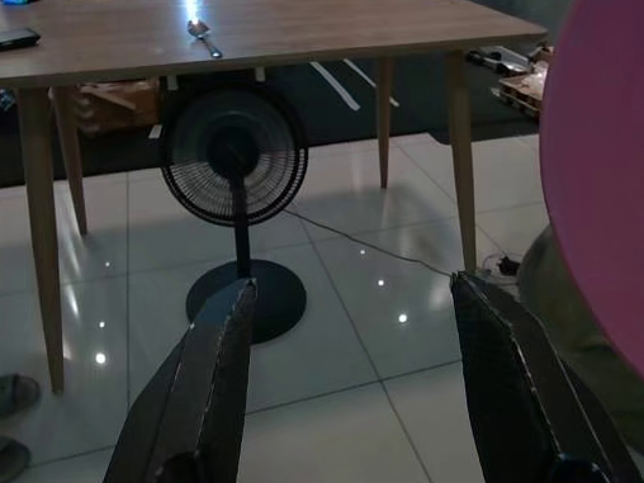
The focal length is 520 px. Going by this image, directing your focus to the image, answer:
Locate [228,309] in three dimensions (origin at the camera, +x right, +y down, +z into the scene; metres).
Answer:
(-0.016, 0.012, 0.091)

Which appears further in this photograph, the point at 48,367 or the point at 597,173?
the point at 48,367

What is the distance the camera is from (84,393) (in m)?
1.087

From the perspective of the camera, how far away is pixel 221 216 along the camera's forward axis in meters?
1.072

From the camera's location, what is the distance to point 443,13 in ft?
3.345

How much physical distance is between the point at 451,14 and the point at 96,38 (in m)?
0.662

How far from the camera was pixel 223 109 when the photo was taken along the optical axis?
1030 millimetres

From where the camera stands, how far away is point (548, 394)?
7.4cm

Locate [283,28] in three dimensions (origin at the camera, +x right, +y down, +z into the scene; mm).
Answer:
(-69, -384, 926)

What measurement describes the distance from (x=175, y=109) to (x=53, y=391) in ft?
2.068

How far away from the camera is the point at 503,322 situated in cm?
8.7

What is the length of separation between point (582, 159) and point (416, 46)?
2.516 feet

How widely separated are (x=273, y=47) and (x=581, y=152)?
0.757 meters

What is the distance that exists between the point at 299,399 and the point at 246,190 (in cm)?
45.2

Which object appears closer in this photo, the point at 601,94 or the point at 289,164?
the point at 601,94

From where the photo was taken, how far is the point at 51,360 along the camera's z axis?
1.033 metres

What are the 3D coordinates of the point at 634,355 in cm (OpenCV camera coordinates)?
(8.5, 3.1, 14.3)

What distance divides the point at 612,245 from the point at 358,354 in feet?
3.525

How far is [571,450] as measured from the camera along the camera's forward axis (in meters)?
0.067

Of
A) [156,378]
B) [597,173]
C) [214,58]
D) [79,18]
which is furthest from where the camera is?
[79,18]

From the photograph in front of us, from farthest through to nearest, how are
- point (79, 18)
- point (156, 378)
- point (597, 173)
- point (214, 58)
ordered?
point (79, 18) → point (214, 58) → point (597, 173) → point (156, 378)

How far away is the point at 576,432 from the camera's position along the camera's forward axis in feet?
0.227

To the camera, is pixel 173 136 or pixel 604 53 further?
pixel 173 136
